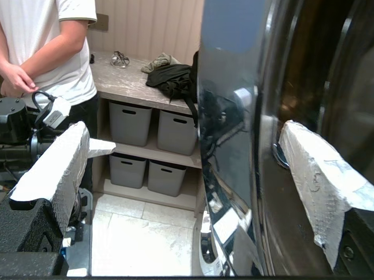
> What's the distance from my viewpoint to the white shirt at x=29, y=34?
That's 0.89 meters.
> How far off is the spot at pixel x=124, y=95 from whoever took this picture?
1.21 meters.
> From the camera's point of view, is the spot at pixel x=20, y=63 or the spot at pixel x=147, y=48 farther away?
The spot at pixel x=147, y=48, it's more distant.
> Need depth of the spot at pixel x=146, y=175 from the camera.
1.85 meters.
> Is the spot at pixel x=125, y=267 in excess of 3 meters from the lens? True or false?
False.
